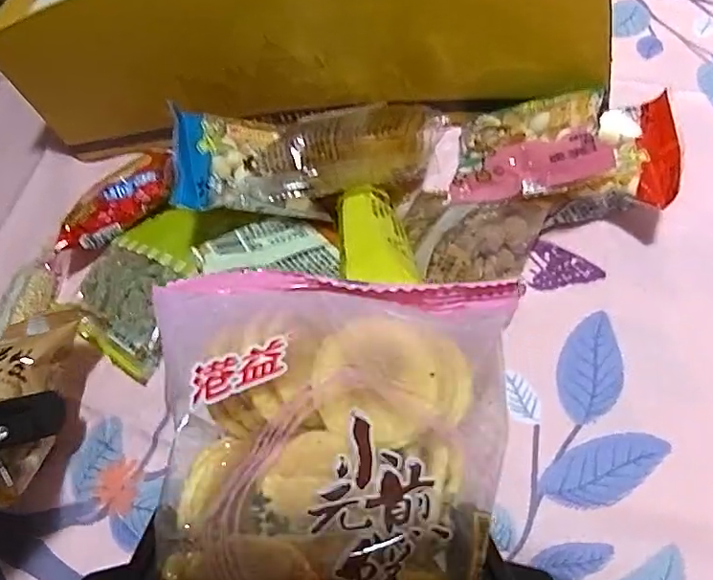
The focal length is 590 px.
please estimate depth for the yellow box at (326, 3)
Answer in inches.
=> 9.1 inches.
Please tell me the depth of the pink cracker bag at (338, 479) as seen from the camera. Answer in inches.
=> 3.8 inches.
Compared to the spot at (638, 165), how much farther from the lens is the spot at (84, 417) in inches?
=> 1.6 inches.
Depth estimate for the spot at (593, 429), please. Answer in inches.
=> 7.6 inches.
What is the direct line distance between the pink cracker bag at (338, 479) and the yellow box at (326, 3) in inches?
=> 8.1 inches.
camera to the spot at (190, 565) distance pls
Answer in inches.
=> 3.5 inches.
